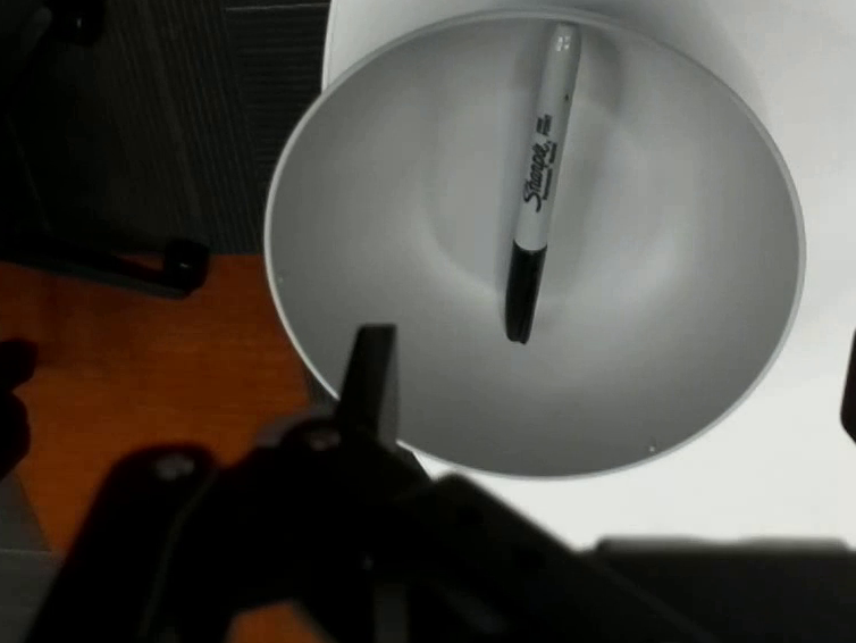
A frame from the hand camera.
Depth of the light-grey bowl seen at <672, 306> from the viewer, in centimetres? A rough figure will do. It's 33 centimetres away.
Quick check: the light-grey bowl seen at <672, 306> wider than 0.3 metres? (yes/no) no
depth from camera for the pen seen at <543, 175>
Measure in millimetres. It's about 297 millimetres away.
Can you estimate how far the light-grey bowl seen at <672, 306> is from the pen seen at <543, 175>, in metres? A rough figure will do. It's about 0.08 metres.
